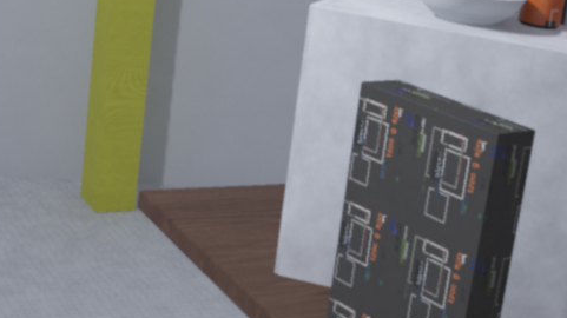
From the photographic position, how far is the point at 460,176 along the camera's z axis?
1.07 meters

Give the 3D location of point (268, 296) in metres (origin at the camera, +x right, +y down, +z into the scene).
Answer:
(-0.018, 0.162, 1.358)

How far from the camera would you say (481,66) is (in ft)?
4.21

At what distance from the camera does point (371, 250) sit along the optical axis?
117.3 centimetres

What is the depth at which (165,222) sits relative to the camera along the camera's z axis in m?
1.58

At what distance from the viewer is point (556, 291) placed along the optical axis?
4.324ft

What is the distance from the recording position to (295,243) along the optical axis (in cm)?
140.6

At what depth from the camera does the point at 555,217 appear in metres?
1.30

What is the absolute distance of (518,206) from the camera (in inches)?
42.42

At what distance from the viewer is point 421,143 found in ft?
3.62
